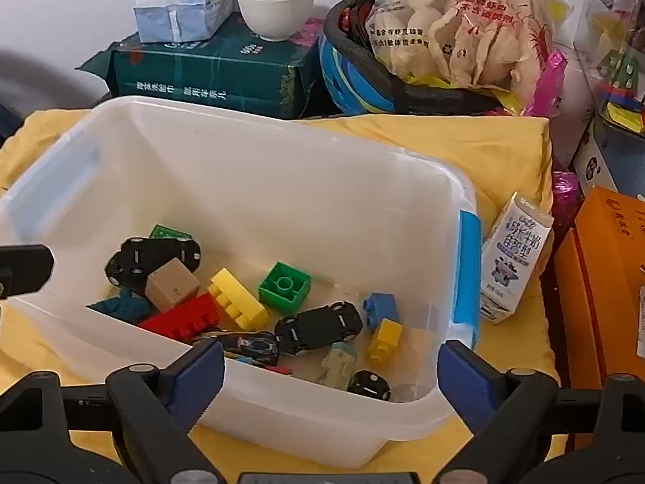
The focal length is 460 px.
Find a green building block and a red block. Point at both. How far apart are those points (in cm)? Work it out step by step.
Green building block: pixel (284, 289), depth ≈ 35.9 cm
Red block: pixel (192, 317), depth ≈ 32.0 cm
Offset in the image plane ≈ 6.7 cm
Depth offset = 35.9 − 32.0 = 3.9 cm
Distance = √(offset in the image plane² + depth offset²) = √(6.7² + 3.9²) = 7.8 cm
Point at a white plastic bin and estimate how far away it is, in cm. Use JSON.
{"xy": [363, 214], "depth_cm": 32.5}
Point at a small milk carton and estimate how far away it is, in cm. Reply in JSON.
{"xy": [516, 239], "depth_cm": 39.2}
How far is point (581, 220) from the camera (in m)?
0.403
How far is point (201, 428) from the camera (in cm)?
28.0
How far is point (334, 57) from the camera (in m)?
0.493
